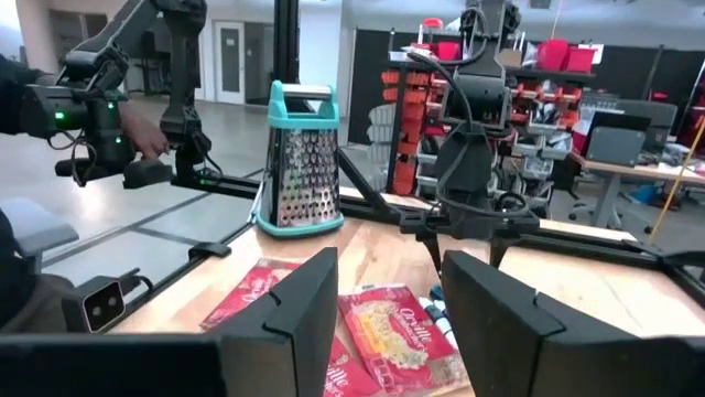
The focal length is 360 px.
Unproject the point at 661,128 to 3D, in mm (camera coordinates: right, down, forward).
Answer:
(2136, -503, 2441)

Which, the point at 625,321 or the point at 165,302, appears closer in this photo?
the point at 165,302

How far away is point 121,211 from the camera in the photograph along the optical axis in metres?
2.704

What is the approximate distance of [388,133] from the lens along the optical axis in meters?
2.837

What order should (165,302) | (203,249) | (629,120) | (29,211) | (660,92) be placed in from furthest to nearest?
1. (660,92)
2. (629,120)
3. (29,211)
4. (203,249)
5. (165,302)

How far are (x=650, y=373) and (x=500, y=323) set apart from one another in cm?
3.2

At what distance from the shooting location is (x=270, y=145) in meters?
0.577

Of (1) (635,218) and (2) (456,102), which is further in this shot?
(1) (635,218)

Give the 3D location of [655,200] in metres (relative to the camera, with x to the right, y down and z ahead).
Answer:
(2.994, -0.009, 3.484)

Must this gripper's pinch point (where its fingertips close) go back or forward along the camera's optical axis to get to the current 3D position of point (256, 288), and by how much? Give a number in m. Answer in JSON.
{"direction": "forward", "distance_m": 0.343}

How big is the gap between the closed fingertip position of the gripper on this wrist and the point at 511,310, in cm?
4.7

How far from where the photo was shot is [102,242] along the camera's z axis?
89.44 inches

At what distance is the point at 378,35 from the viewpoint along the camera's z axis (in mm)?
4624

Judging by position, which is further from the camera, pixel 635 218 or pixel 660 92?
pixel 660 92

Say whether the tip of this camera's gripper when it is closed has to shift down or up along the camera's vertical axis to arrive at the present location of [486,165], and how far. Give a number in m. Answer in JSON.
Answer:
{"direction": "up", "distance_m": 0.057}

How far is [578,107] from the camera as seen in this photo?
208.1cm

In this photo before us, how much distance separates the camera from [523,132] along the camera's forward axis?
2.105 meters

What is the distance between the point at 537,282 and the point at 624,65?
4.810 m

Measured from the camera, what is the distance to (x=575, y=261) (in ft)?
2.052

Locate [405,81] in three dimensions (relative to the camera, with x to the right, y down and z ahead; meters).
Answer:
(0.369, -0.850, 2.517)

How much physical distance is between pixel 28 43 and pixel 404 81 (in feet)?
15.263

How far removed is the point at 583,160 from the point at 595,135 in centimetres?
14.7

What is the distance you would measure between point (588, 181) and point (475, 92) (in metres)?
3.894

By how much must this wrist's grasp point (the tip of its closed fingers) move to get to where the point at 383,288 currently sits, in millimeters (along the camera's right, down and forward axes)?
(29, 98, 364)

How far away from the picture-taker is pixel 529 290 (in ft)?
0.247

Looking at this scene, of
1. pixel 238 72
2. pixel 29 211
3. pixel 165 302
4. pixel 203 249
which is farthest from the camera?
pixel 238 72

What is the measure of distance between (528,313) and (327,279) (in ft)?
0.140
